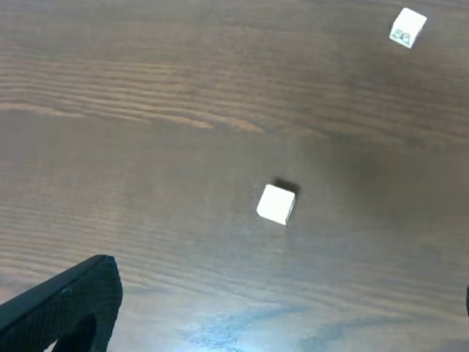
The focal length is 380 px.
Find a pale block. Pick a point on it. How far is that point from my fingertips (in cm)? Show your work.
Where the fingertips would meet: at (287, 276), depth: about 9.5 cm
Pale block: at (278, 199), depth: about 38.4 cm
Forward = object depth - fingertip depth = 38.4 - 9.5 = 28.9 cm
Right of the fingertips: about -1.1 cm
Down from the fingertips: about 2.4 cm
Distance = sqrt(forward^2 + right^2 + down^2) = sqrt(28.9^2 + (-1.1)^2 + 2.4^2) = 29.0 cm
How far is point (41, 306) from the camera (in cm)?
6.8
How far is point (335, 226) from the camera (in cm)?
40.2
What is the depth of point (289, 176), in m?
0.423
